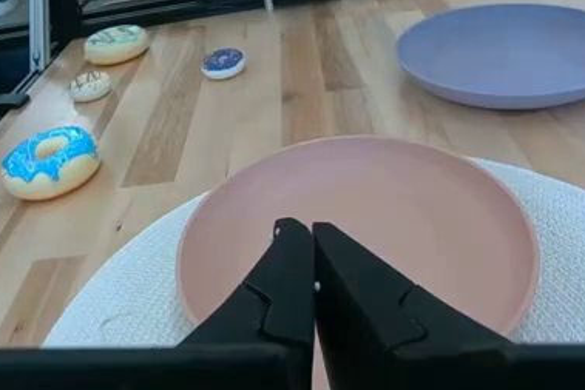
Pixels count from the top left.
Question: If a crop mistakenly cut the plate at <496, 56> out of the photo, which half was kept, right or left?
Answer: left

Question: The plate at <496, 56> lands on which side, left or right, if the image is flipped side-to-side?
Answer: left

